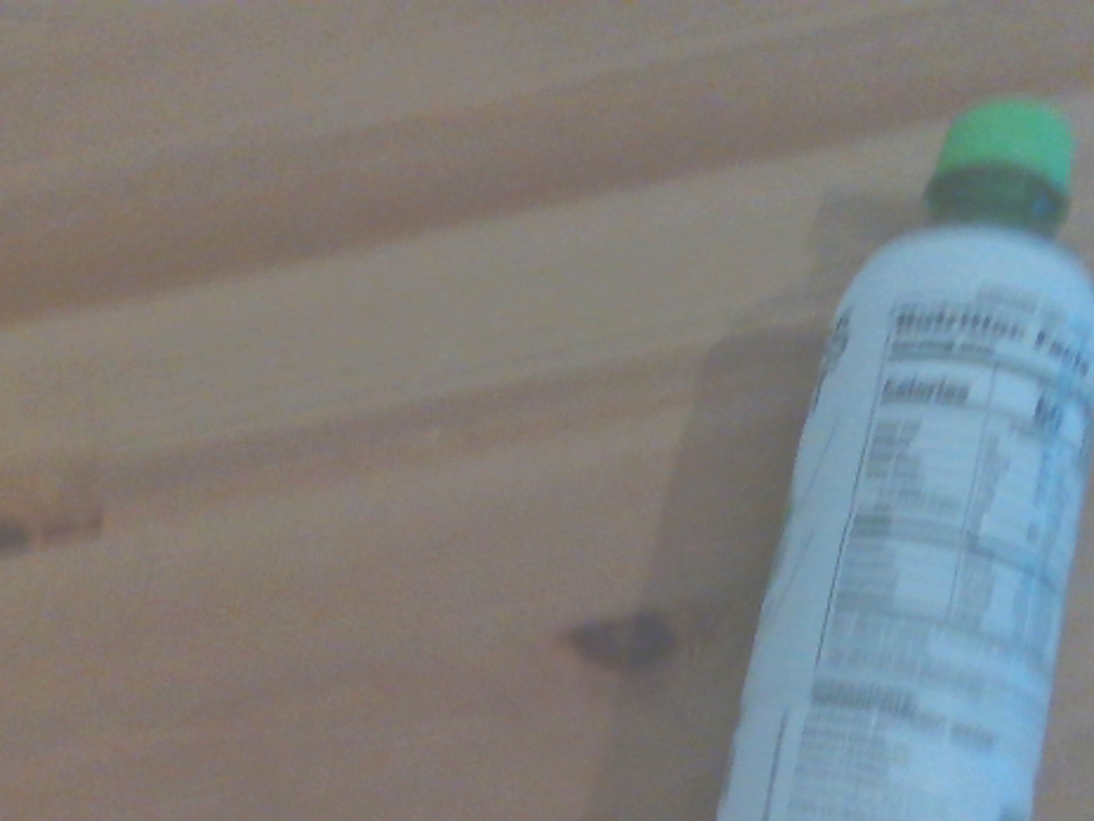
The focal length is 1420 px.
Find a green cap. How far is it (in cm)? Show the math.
Position in the image: (1007, 130)
Endpoints: (949, 131), (1070, 151)
Span in pixels = sqrt((1070 - 949)^2 + (151 - 131)^2) = 123 px
Physical span ≈ 2.7 cm
Distance from the camera = focal length * physical span / span in pixels = 1420 * 2.7 / 123 = 31.2 cm
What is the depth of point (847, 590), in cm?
28.6
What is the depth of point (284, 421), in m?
0.36
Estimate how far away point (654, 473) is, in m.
0.35
